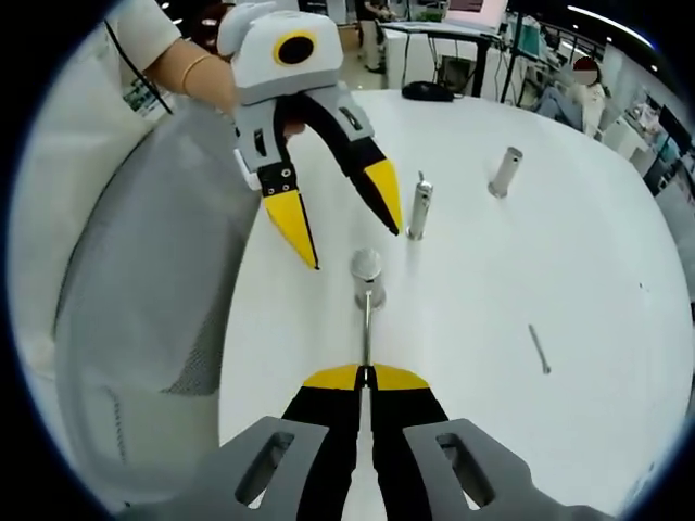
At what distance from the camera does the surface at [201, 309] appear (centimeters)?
23 cm
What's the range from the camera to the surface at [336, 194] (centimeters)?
25 cm
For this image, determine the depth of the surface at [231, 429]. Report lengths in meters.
0.14 m
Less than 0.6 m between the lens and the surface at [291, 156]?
Yep
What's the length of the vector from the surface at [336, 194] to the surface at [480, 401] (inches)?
10 in
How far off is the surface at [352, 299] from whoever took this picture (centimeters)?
19 cm
